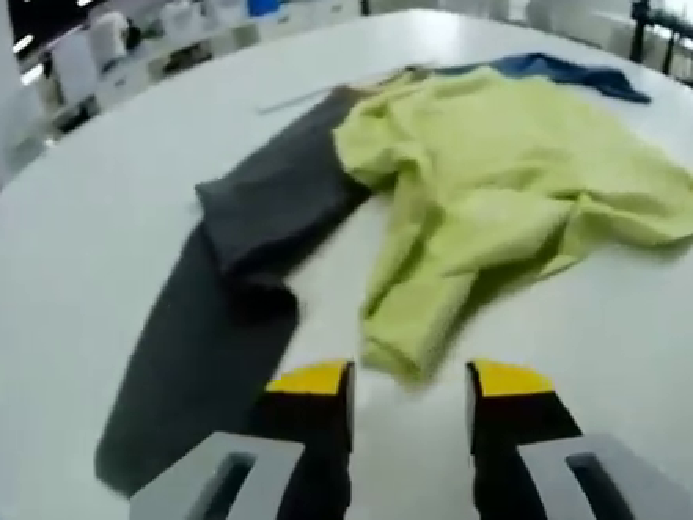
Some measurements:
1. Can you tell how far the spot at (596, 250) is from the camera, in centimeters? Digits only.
15.8
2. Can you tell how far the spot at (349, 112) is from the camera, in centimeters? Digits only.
31.9
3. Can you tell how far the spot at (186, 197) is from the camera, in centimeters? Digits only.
27.3
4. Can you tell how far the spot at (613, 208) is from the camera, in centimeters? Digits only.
16.4
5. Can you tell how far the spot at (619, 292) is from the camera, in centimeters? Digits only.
13.7
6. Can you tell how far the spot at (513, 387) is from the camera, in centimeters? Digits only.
8.6
